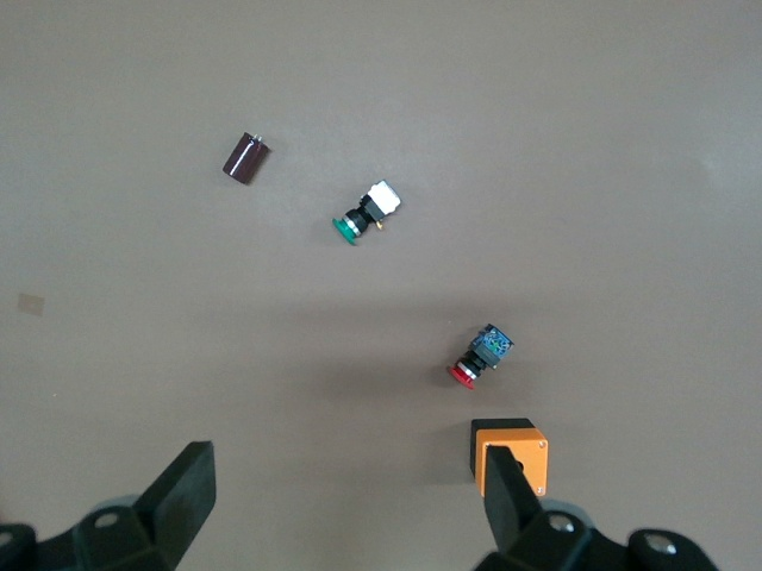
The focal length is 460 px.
In reality, the glossy maroon cylindrical capacitor is 1.3 inches wide.
Judging from the image, the glossy maroon cylindrical capacitor is about 2.1 inches long.
